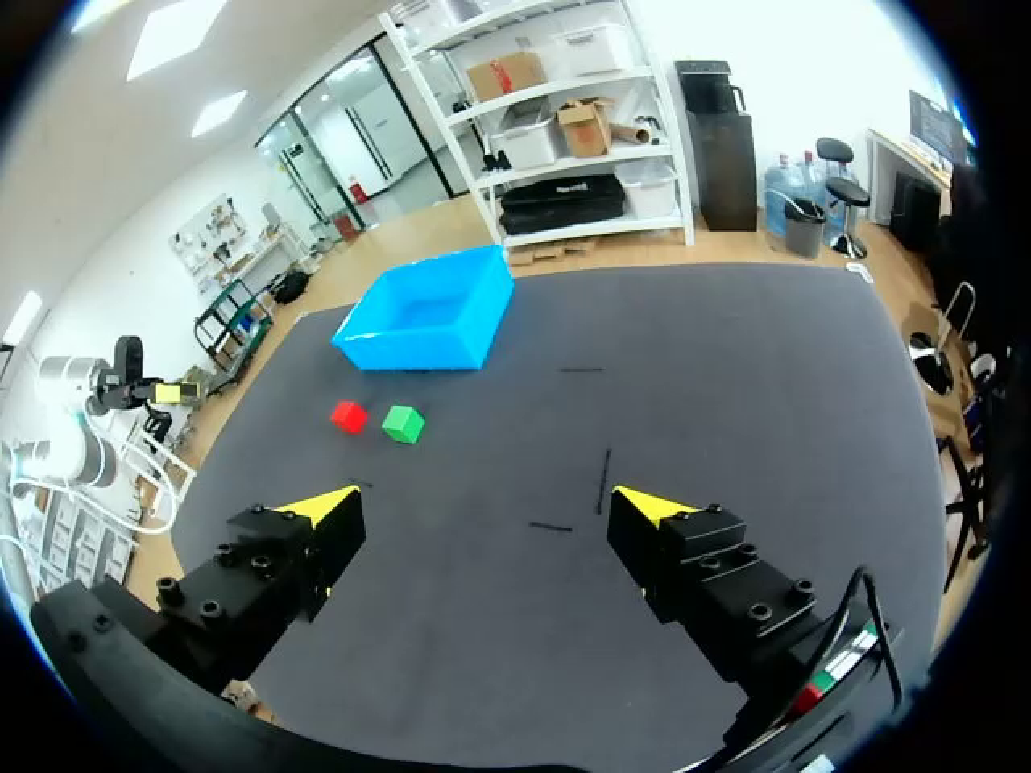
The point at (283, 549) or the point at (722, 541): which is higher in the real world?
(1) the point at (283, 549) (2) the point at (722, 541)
1
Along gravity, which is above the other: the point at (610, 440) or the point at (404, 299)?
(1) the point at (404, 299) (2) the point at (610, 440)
1
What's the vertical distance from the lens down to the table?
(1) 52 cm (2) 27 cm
2
